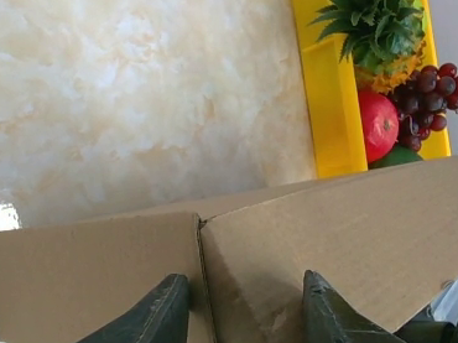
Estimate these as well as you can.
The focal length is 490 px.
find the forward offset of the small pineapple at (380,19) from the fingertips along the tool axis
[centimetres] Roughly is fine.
33 centimetres
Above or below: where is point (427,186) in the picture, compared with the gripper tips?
above
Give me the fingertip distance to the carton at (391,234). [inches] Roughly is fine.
3 inches
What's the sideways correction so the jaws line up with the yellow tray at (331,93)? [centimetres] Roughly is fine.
9 centimetres right
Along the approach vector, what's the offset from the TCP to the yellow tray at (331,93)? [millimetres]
333 millimetres
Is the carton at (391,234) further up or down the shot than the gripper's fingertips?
up
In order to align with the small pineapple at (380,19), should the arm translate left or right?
right
